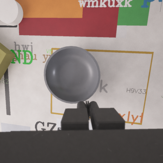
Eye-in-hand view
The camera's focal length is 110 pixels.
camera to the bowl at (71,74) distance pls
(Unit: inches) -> Around 7.1 in.
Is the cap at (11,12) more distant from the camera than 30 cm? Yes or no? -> No.
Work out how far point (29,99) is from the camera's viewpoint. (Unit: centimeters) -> Around 20.5 cm.
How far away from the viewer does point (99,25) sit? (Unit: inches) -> Around 6.6 in.
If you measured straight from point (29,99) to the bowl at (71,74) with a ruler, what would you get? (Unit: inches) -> Around 3.9 in.
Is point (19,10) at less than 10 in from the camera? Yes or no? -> Yes.
